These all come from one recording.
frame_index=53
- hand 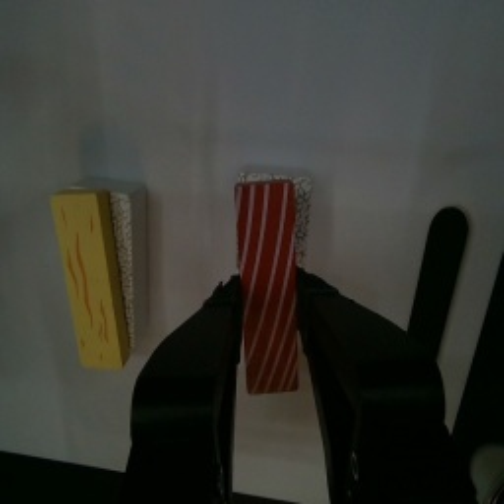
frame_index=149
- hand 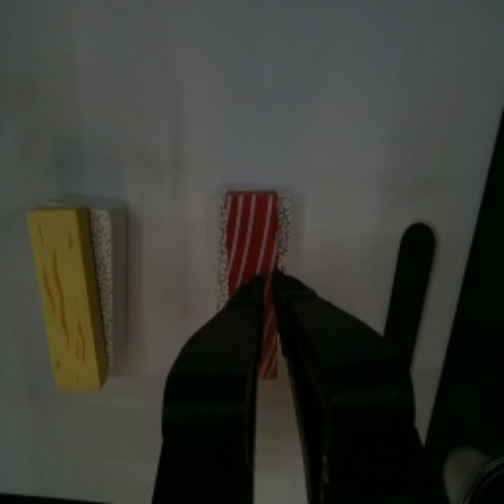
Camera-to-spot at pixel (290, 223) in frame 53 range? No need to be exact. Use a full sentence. Relative to the camera, the spot at pixel (290, 223) in frame 53 sits at a depth of 126 mm.
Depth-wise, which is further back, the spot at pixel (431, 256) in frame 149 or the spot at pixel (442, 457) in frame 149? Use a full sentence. When the spot at pixel (431, 256) in frame 149 and the spot at pixel (442, 457) in frame 149 are compared by camera distance, the farther is the spot at pixel (442, 457) in frame 149.
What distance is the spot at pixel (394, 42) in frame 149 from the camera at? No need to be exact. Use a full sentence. The photo places the spot at pixel (394, 42) in frame 149 at a depth of 161 mm.
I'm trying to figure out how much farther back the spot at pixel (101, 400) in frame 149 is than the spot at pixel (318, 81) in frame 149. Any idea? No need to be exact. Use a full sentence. With the spot at pixel (318, 81) in frame 149 set to zero depth, the spot at pixel (101, 400) in frame 149 sits at 43 mm.
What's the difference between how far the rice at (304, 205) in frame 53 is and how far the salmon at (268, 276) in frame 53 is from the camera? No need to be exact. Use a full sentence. The range offset of the rice at (304, 205) in frame 53 beyond the salmon at (268, 276) in frame 53 is 38 mm.
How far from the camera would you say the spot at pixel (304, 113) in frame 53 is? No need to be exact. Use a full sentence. The spot at pixel (304, 113) in frame 53 lies at roughly 164 mm from the camera.
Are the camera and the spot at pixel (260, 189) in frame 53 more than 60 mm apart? yes
